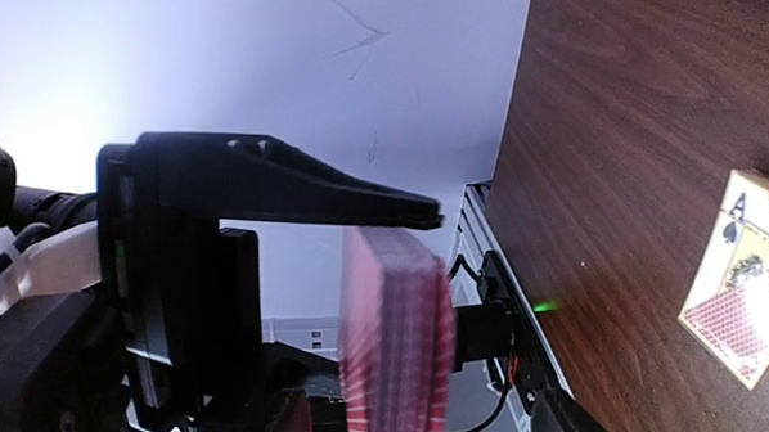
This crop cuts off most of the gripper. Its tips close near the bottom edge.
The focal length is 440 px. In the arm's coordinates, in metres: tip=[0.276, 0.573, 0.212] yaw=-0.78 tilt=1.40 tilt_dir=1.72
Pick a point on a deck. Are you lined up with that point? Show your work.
Deck: at (396, 352)
Spot straight below the gripper: (421, 415)
Gap right in the picture ≈ 0.014 m (measured parallel to the ground, though from here the point appears left of the landing spot)
Gap up in the picture ≈ 0.018 m
Picture right, in the arm's axes = (cos(yaw), sin(yaw)) = (cos(-0.78), sin(-0.78)) = (0.711, -0.703)
Picture up, in the arm's axes = (-sin(yaw), cos(yaw)) = (0.703, 0.711)
Move = gap right · picture right + gap up · picture up = 0.014 · (0.711, -0.703) + 0.018 · (0.703, 0.711) = (0.023, 0.003) m
New position = tip + move = (0.276, 0.573) + (0.023, 0.003) = (0.299, 0.576) m
Length of the move = √(0.023² + 0.003²) = 0.023 m
Lined up (within 0.02 m)? 0.023 ≥ 0.02, so no
